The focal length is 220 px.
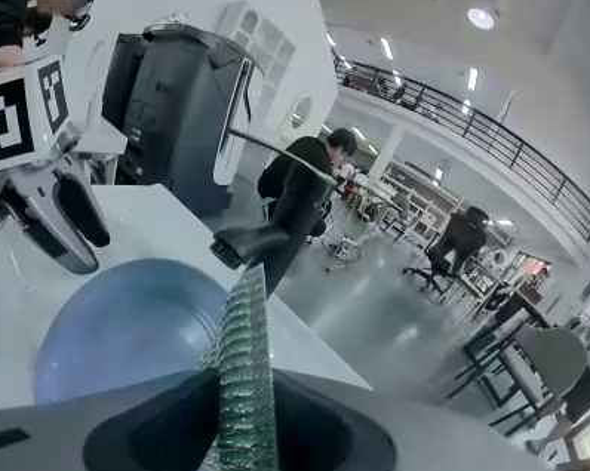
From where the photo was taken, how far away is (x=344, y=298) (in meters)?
1.50

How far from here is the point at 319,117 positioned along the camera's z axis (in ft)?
13.04

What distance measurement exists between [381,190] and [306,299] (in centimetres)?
100.8

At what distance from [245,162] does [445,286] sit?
3286mm

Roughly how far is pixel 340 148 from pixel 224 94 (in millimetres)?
871

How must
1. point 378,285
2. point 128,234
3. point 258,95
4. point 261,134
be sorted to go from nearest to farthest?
point 128,234
point 258,95
point 378,285
point 261,134

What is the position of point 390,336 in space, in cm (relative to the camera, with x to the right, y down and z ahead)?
(65.6, 65.1, 138.5)

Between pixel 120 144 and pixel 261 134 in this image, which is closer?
pixel 120 144

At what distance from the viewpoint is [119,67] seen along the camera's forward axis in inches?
39.74

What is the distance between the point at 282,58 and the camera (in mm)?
2391

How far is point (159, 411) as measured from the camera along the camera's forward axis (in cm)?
5.2

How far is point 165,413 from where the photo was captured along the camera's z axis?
53 millimetres

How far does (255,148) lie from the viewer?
260.1 cm

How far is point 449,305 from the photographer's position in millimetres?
2799

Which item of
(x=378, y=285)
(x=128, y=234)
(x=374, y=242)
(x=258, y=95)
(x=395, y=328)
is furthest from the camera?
(x=374, y=242)

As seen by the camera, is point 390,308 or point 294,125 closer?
point 390,308

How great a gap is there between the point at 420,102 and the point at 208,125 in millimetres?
5926

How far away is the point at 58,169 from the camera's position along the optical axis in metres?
0.13

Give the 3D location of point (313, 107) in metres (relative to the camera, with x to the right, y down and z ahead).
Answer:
(0.372, -2.156, 3.608)

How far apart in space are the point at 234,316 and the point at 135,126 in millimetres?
1361

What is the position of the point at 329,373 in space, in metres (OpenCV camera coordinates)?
(0.046, 0.157, 0.232)

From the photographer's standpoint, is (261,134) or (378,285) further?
(261,134)

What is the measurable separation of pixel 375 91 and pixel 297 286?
6019mm
